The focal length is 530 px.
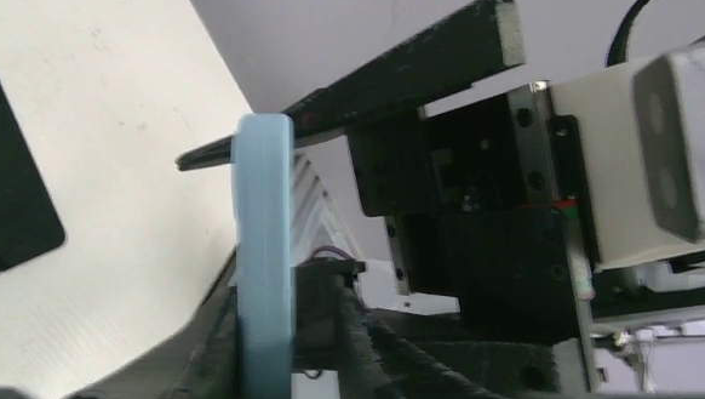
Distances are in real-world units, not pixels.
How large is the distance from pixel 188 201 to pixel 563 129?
1.408 ft

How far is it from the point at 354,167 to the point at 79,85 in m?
0.325

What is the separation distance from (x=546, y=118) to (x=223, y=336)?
0.132 m

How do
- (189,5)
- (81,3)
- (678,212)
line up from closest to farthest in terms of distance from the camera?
(678,212) < (81,3) < (189,5)

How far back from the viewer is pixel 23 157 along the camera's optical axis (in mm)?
369

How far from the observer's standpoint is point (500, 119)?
0.617ft

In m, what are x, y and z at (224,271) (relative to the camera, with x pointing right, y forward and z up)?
(-0.140, 0.559, -0.078)

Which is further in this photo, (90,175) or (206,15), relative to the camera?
(206,15)

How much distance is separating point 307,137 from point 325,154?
0.606 meters

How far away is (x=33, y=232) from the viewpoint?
14.24 inches

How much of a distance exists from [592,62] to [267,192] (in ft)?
2.091

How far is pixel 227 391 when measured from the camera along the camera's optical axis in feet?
0.251

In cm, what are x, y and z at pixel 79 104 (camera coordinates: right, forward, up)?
(-23.7, 43.9, 8.2)

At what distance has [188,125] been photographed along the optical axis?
0.569 m

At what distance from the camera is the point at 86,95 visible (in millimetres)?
449

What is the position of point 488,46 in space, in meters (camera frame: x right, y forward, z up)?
(0.040, 0.163, 0.045)

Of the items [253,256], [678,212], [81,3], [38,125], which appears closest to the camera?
[253,256]

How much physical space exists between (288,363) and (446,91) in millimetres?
103

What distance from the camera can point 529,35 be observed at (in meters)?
0.646

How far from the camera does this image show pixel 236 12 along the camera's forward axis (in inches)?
26.62

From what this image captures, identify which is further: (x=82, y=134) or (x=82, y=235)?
(x=82, y=134)

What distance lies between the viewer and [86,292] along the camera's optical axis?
394 millimetres

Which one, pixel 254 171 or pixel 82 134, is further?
pixel 82 134
